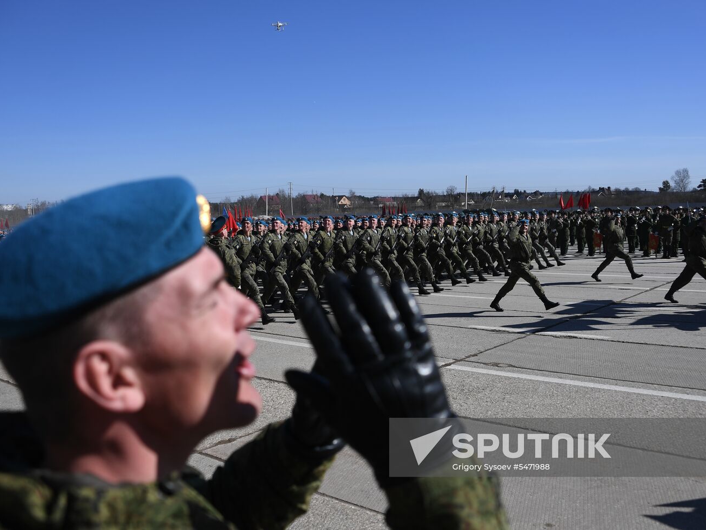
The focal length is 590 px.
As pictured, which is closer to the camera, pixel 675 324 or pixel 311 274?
pixel 675 324

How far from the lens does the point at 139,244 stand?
0.89 metres

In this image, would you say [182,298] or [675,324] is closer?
[182,298]

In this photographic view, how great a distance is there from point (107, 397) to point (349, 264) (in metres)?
12.2

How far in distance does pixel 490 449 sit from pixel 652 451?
1.17 metres

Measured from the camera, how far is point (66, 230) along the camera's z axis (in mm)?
891

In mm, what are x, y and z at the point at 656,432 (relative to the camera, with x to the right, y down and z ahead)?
(2413, 1330, 4651)

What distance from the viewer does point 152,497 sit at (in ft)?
2.79

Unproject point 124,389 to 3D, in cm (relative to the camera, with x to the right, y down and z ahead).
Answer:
(-33, 18, 86)

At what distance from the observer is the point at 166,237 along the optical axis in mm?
914

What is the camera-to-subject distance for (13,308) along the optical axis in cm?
84

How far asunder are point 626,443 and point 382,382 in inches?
165

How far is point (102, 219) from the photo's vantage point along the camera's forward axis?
2.97ft

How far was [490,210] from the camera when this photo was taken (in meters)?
25.9

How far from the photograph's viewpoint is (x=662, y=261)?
64.5ft

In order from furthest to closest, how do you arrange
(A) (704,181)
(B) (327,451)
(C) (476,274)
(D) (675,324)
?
(A) (704,181), (C) (476,274), (D) (675,324), (B) (327,451)

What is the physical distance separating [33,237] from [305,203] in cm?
7671

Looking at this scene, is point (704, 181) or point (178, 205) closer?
point (178, 205)

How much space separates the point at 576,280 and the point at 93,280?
1546cm

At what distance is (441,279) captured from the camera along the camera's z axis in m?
17.2

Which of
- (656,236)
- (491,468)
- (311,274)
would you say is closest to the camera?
(491,468)

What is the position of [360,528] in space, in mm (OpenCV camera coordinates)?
(43, 1474, 3302)

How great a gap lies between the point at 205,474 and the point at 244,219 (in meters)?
9.50
